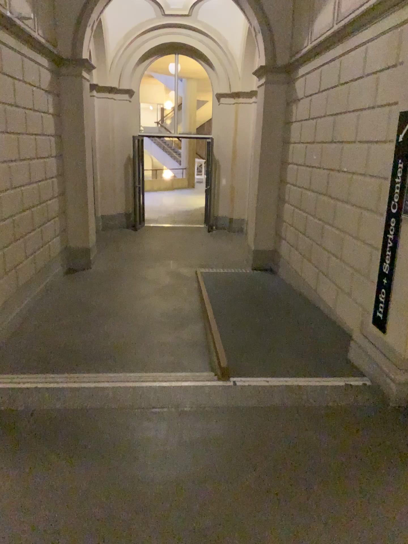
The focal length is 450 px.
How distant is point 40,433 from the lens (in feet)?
8.23

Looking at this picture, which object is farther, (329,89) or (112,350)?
(329,89)

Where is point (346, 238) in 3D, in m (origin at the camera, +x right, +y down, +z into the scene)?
(1.34, -0.26, 4.25)

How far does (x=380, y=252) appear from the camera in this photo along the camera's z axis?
131 inches

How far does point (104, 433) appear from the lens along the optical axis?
253 centimetres

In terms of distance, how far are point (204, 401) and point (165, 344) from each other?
1.77 metres

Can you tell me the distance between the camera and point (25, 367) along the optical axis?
4.03 m

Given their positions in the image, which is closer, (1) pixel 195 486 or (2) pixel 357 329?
(1) pixel 195 486

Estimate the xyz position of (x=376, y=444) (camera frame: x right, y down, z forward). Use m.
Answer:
(0.96, 0.98, 2.50)

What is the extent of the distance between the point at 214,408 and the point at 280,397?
452mm

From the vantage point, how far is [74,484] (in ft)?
7.05

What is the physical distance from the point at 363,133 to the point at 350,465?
110 inches

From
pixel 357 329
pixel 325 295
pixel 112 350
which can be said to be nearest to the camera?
pixel 357 329

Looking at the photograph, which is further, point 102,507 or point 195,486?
point 195,486

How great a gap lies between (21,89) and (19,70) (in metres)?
0.19

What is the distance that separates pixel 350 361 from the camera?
3492 millimetres

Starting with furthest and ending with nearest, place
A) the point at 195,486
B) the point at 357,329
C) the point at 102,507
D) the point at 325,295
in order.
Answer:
1. the point at 325,295
2. the point at 357,329
3. the point at 195,486
4. the point at 102,507

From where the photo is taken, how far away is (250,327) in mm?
4281

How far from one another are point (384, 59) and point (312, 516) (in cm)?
330

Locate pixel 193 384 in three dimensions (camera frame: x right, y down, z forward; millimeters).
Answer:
(-66, 802, 3064)

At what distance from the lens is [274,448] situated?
8.03ft

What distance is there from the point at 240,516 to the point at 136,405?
1.01 metres

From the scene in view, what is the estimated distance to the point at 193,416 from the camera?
2.71m
